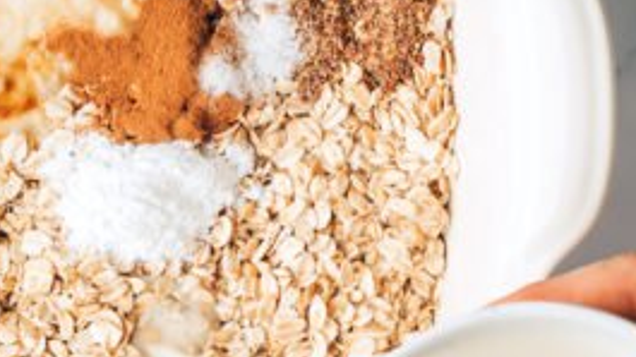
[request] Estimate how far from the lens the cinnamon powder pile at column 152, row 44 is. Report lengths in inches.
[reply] 21.8 inches
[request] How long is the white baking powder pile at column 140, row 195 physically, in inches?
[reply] 1.8 inches
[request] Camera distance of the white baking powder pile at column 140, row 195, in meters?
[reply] 0.549 meters
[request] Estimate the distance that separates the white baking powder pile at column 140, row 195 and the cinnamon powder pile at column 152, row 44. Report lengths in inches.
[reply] 1.6 inches
